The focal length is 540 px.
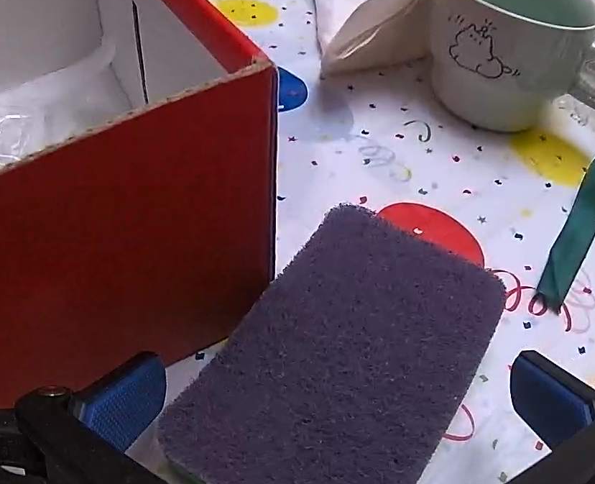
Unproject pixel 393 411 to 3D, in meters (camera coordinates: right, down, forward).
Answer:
(0.025, 0.045, 0.138)

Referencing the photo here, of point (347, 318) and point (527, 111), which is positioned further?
point (527, 111)

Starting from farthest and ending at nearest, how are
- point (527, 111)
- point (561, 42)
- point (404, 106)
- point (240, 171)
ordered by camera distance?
point (404, 106) > point (527, 111) > point (561, 42) > point (240, 171)

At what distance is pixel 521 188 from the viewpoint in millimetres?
241

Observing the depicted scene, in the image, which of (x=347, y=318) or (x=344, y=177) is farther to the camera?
(x=344, y=177)

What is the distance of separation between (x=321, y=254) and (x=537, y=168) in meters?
0.14

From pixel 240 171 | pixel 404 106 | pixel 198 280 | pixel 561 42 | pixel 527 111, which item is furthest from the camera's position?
pixel 404 106

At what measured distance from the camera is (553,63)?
21.8 centimetres

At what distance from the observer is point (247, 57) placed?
11.3 centimetres

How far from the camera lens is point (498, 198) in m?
0.23

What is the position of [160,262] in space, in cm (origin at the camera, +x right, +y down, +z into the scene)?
(-3.4, 0.5, 13.1)

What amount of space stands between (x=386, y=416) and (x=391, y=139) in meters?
0.16

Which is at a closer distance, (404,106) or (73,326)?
(73,326)

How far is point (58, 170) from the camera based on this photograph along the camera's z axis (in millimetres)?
92

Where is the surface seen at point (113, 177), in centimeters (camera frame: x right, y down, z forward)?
(-3.7, -1.2, 10.2)

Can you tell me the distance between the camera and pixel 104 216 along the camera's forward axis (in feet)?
0.35

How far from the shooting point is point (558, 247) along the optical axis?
0.21 m

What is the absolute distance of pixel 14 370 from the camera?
126 mm

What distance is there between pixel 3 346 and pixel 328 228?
0.356 ft

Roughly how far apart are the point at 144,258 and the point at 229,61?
0.05 metres

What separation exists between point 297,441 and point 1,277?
83 millimetres

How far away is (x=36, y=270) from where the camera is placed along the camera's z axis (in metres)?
0.11

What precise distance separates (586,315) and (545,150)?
0.10 meters
